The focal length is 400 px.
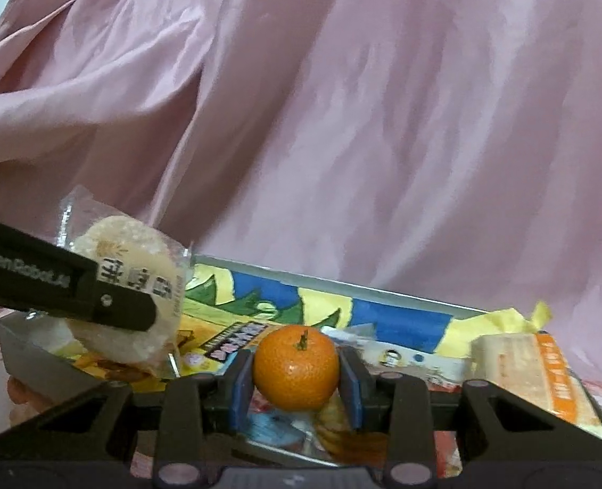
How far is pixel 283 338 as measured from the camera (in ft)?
0.433

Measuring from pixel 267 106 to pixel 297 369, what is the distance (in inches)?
14.60

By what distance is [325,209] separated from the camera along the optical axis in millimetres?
421

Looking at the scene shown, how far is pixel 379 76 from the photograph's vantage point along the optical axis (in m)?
0.408

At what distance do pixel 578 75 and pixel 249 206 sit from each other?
0.414 m

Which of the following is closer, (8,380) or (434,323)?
(8,380)

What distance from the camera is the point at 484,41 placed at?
1.094 ft

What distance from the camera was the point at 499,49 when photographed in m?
0.328

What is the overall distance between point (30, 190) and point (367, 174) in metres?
0.344

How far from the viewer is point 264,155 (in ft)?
1.455

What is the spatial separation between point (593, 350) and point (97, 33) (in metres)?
0.736

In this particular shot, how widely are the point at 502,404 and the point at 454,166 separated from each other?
1.071 ft

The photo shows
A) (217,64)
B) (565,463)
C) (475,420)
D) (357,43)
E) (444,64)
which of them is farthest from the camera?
(357,43)

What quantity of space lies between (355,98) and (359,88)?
0.013 metres

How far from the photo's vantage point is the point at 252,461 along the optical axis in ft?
0.428

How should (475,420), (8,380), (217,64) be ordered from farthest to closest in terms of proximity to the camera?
(217,64) → (8,380) → (475,420)

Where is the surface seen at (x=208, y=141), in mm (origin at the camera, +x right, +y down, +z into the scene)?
(-87, -99, 359)

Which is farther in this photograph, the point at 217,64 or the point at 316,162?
the point at 316,162

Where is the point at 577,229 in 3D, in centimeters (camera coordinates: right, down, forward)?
(33.5, -2.2, 39.3)

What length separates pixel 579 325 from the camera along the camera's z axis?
16.30 inches

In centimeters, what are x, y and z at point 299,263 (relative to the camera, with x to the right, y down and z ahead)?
(-0.1, 2.0, 42.4)

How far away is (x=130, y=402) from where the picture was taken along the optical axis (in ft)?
0.263

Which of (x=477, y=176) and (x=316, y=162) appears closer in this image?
(x=477, y=176)
